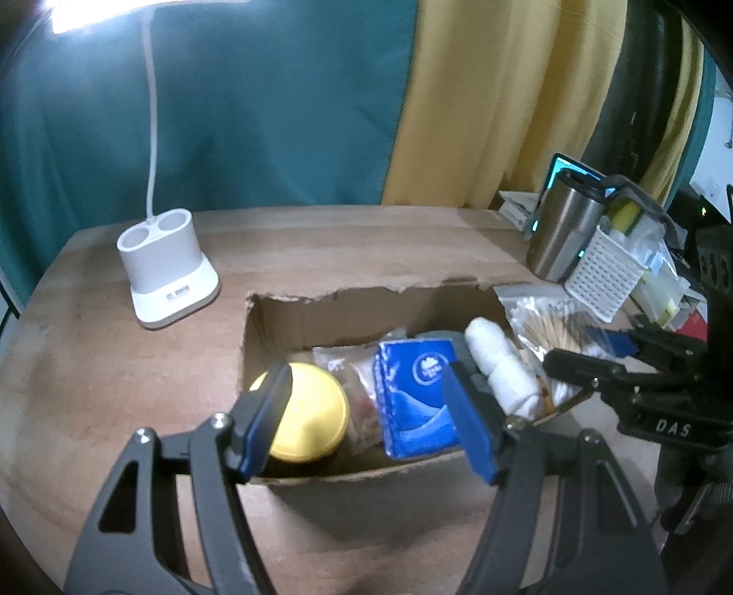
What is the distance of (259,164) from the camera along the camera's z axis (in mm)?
357

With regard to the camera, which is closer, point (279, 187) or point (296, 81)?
point (296, 81)

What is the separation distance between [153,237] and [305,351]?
7.50 inches

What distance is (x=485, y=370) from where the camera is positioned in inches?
7.42

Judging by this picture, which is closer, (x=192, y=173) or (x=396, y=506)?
(x=396, y=506)

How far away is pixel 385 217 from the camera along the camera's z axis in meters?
0.43

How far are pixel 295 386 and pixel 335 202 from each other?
36.3 cm

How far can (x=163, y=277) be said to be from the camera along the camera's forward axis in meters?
0.24

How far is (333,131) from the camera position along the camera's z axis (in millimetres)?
346

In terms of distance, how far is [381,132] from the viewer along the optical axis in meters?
0.36

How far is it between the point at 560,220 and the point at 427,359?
29.8cm

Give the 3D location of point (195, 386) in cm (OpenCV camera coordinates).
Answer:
(-14.0, 7.6, 19.3)

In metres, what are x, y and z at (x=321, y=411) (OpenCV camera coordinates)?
(-0.022, 0.060, 0.136)

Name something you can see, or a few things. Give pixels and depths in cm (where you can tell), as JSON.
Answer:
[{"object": "yellow lid", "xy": [307, 407], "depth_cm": 13.6}, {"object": "blue tissue pack", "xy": [414, 396], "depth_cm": 15.6}, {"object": "white lamp", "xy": [167, 270], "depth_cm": 24.0}, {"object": "white roll", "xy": [499, 366], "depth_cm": 17.8}, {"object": "clear wrapped packet", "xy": [352, 380]}]

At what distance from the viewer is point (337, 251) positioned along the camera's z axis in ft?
1.16

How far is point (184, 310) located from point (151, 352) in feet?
0.18

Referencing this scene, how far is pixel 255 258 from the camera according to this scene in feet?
1.06

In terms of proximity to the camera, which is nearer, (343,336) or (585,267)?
(343,336)
